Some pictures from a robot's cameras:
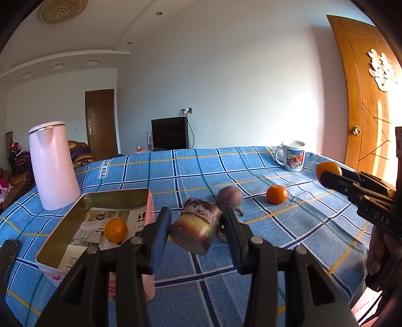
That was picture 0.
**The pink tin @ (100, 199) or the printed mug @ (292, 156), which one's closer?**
The pink tin.

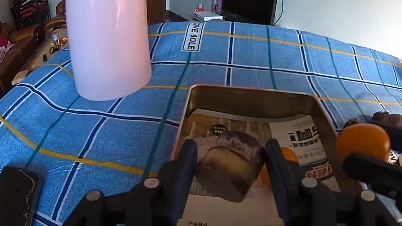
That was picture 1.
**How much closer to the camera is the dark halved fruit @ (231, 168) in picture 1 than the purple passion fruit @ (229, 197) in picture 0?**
162 mm.

